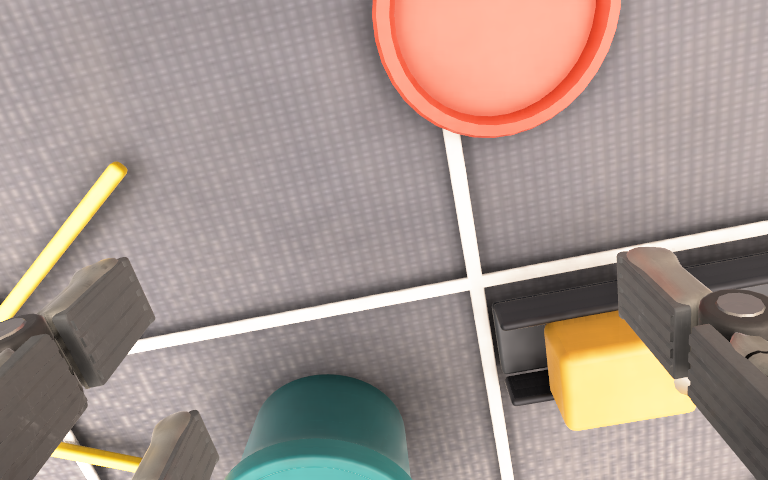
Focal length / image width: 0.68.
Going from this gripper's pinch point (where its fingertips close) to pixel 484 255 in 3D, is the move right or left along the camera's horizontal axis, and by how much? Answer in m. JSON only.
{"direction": "right", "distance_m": 0.040}

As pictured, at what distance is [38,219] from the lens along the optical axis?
20.9cm

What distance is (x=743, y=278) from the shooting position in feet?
0.642

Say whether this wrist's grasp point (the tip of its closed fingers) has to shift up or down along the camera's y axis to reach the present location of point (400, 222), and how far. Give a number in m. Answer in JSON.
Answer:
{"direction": "up", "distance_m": 0.032}

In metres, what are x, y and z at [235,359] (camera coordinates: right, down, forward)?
(-0.067, 0.054, 0.238)

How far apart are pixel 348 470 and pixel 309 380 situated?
54 mm

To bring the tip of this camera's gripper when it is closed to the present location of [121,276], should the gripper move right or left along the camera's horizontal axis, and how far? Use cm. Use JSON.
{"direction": "left", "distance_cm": 7.0}

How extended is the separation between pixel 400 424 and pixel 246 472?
75 millimetres

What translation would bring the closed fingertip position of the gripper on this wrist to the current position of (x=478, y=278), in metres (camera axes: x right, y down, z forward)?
(0.037, -0.009, 0.062)

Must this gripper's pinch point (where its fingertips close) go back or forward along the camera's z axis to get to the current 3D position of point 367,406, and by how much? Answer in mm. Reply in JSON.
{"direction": "forward", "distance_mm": 74}

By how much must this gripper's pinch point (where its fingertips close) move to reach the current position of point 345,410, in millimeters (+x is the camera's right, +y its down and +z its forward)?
(-18, 46, 66)

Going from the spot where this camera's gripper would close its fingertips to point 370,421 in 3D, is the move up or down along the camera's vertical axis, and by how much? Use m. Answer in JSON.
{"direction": "down", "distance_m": 0.051}

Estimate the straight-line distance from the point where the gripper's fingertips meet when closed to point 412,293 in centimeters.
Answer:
6.6

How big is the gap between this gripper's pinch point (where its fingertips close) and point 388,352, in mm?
88

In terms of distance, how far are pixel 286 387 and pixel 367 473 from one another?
2.48 inches

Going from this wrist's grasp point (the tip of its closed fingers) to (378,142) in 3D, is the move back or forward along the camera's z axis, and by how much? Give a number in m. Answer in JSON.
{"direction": "forward", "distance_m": 0.045}

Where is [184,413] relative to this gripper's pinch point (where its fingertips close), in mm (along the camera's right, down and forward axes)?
(-63, 29, 9)

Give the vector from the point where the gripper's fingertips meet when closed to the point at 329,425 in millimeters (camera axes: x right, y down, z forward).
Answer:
(-23, 49, 56)

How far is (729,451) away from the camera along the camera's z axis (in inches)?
10.32

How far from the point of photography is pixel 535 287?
0.223m
